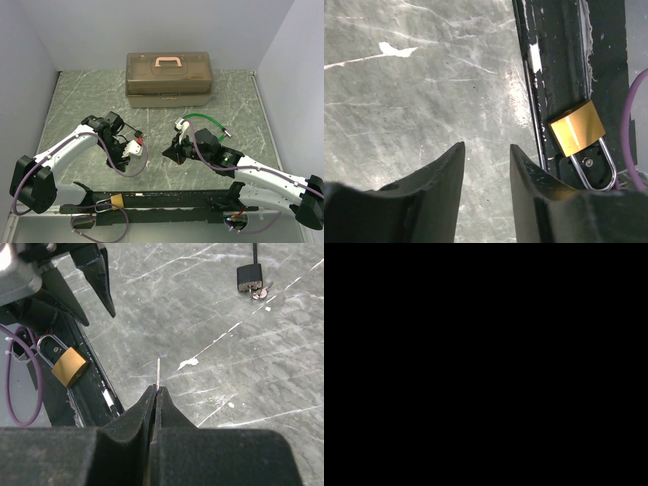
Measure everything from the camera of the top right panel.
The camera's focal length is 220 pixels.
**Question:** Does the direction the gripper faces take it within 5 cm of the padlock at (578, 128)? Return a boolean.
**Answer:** False

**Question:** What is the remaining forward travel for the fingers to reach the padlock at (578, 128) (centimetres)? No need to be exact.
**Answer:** Approx. 7 cm.

